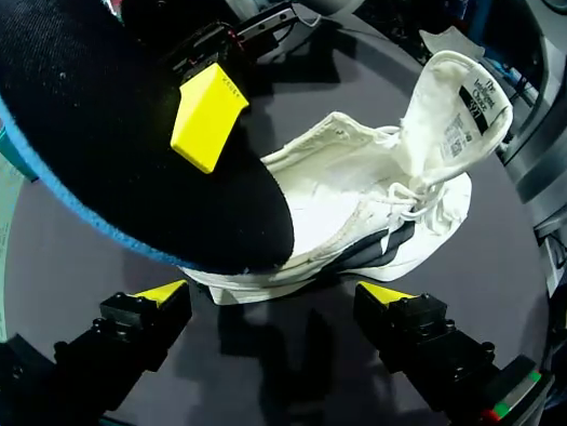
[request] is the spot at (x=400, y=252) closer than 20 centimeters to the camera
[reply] Yes
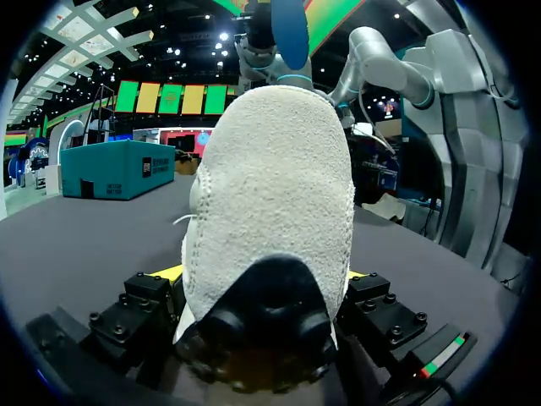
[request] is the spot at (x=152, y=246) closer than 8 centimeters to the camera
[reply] No
